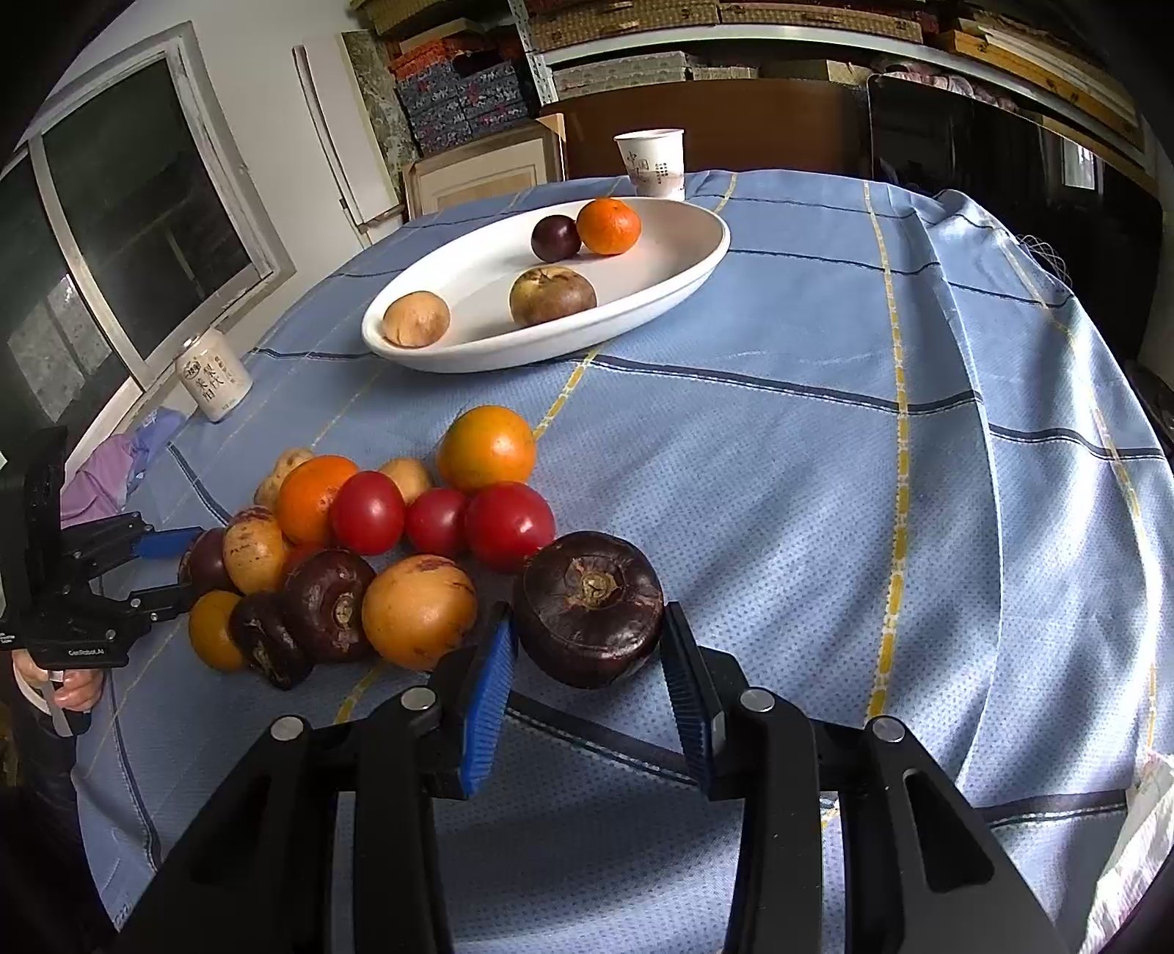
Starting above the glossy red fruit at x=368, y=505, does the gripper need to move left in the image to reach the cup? no
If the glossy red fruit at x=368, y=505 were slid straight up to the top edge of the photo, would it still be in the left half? yes
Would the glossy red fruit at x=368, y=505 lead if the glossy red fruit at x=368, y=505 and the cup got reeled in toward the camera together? yes
